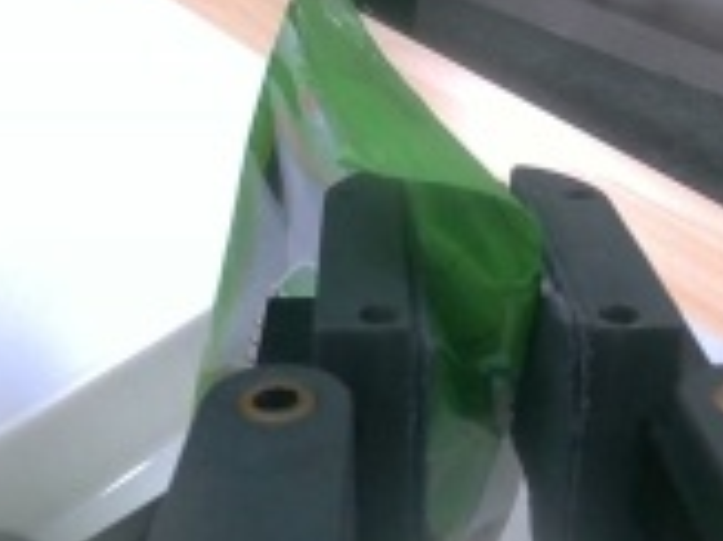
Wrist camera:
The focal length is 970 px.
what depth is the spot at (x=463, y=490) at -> About 97 millimetres.
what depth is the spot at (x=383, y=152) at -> About 98 millimetres.
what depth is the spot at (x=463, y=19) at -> About 1714 millimetres.
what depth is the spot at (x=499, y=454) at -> About 96 millimetres.
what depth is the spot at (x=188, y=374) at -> About 255 millimetres.
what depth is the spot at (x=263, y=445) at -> About 67 millimetres.
